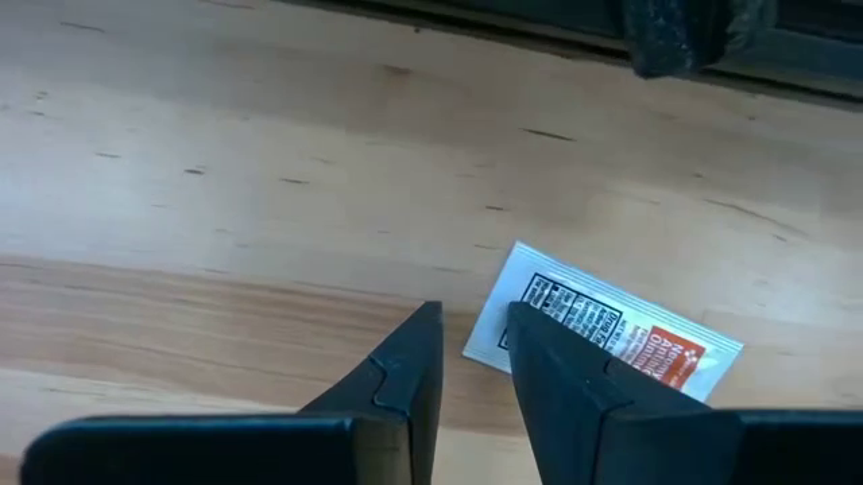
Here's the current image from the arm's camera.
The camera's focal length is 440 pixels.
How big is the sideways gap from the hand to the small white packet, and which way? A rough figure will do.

Estimate: 5 cm right.

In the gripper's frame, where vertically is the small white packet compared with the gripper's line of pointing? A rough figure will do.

Just 1 cm down.

